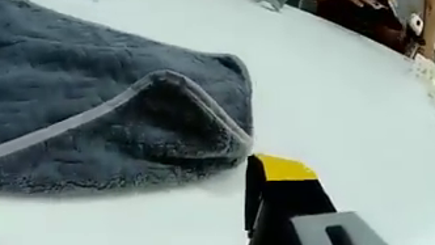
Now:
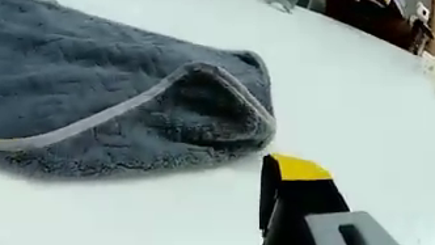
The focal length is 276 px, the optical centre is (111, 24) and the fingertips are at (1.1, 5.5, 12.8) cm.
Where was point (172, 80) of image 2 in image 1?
[137, 90]
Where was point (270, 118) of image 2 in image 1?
[244, 135]
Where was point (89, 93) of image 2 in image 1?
[50, 100]
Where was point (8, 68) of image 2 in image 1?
out of view
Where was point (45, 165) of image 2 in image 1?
out of view
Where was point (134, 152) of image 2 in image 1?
[88, 169]
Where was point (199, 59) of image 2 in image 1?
[171, 65]
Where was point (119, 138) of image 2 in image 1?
[74, 153]
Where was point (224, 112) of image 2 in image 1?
[191, 127]
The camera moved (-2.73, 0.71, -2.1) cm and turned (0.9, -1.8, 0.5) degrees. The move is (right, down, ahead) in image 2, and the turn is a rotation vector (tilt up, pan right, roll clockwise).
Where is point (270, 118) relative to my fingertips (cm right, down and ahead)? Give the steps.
Match in image 1: (244, 135)
Lens distortion: significant, but it mostly cancels in the depth
Without the rotation = (244, 135) rotated by (-0.9, 1.8, -0.5) degrees = (257, 141)
Shift in y = 141 - 118 = 23 px
Pixels from centre = 141 - 24 = 117 px
Depth = (focal length * move down - pixels from centre * move ahead) / shift = (276 * 0.71 - 117 * (-2.1)) / 23 = (195.96 - (-245.7)) / 23 = 441.66 / 23 = 19.2 cm
Right of the camera ≈ 13.2 cm
Down from the camera ≈ 7.8 cm
From the fingertips = (right, down, depth) - fingertips = (13.2, 7.8, 19.2) - (1.1, 5.5, 12.8) = (12.1, 2.3, 6.4) cm
Between the fingers? no
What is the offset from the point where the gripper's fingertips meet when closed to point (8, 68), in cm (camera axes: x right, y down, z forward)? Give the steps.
Match in image 1: out of view, so can't triangulate
Estimated depth ≈ 27.4 cm
Right of the camera ≈ -10.9 cm
Down from the camera ≈ 4.7 cm
From the fingertips = (right, down, depth) - fingertips = (-10.9, 4.7, 27.4) - (1.1, 5.5, 12.8) = (-12.0, -0.8, 14.6) cm
Between the fingers? no
